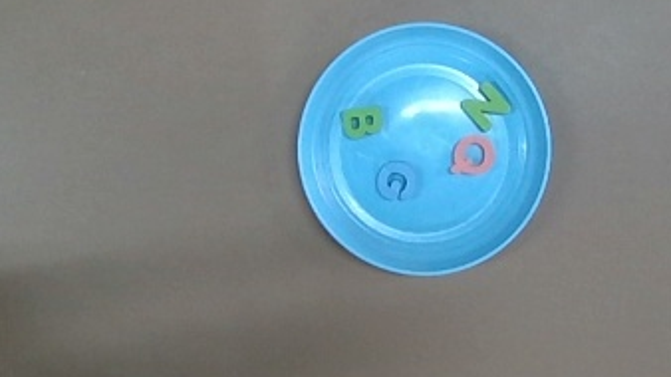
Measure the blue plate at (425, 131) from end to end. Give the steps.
Real size ≈ 19.7 cm
Edges: (298, 149), (550, 149)
Apparent size = 550 − 298 = 252 px
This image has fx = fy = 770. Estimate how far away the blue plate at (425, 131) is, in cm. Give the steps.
Distance = focal length × real size / apparent size = 770 × 19.7 / 252 = 60.2 cm
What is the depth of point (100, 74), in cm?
63.1
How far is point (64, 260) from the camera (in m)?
0.633
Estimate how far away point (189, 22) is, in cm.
62.9
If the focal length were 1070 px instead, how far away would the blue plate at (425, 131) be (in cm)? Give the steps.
Distance = focal length × real size / apparent size = 1070 × 19.7 / 252 = 83.6 cm
